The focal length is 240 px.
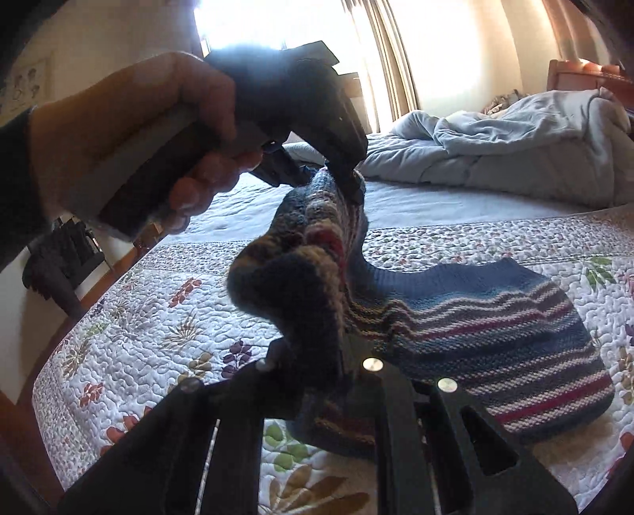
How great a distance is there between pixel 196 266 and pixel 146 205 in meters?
0.542

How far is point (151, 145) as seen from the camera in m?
0.084

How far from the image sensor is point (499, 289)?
252 mm

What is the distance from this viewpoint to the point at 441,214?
0.491m

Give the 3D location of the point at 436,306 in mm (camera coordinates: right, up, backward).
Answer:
(142, -56, -266)

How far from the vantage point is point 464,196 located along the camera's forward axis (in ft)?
1.738

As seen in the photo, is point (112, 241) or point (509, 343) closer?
point (509, 343)

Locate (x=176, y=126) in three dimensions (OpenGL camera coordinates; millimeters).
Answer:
(-70, 65, -92)

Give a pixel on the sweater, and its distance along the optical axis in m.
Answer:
(495, 337), 0.196 m

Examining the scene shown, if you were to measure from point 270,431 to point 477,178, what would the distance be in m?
0.693

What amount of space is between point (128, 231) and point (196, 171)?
45 millimetres

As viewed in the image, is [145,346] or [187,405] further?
[145,346]

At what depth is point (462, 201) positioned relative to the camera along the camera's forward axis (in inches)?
20.09

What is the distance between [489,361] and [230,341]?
329 mm

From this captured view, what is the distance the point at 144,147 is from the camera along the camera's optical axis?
0.081m

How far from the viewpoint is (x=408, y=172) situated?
0.669 meters

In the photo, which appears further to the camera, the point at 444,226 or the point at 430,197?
the point at 430,197

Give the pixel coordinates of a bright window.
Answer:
(297, 23)

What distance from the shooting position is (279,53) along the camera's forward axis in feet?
0.305

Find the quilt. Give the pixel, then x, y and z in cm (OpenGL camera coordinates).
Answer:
(138,337), at (-34.8, -15.0, -35.9)
